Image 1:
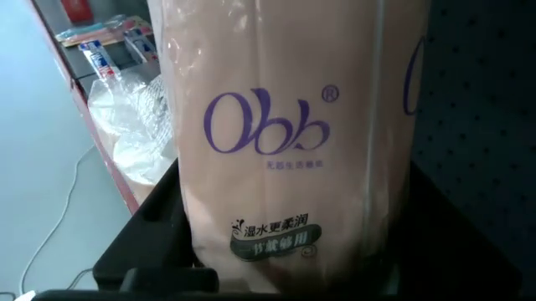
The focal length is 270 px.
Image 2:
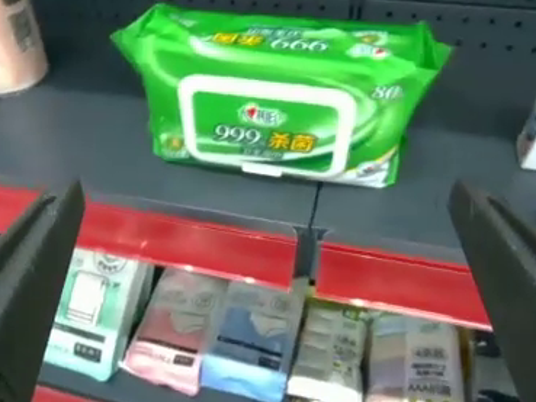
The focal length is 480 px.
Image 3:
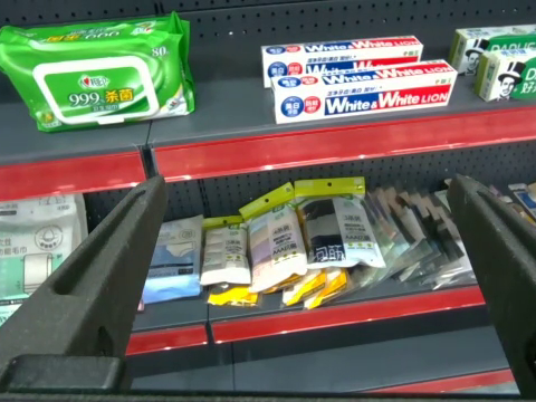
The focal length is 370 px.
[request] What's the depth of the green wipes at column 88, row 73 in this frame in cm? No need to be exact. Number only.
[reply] 39
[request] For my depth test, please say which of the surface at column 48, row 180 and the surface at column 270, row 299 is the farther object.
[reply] surface at column 270, row 299
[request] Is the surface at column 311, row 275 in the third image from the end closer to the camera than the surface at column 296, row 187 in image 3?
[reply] Yes.
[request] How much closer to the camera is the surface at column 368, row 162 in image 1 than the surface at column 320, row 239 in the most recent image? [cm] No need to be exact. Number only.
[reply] 62
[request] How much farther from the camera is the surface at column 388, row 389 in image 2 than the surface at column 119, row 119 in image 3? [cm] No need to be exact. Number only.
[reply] 18
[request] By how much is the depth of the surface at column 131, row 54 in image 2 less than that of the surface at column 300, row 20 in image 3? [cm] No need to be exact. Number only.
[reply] 30
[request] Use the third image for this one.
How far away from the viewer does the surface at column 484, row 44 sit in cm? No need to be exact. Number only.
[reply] 47
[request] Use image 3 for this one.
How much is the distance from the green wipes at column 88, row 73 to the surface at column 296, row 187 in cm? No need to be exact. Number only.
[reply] 49
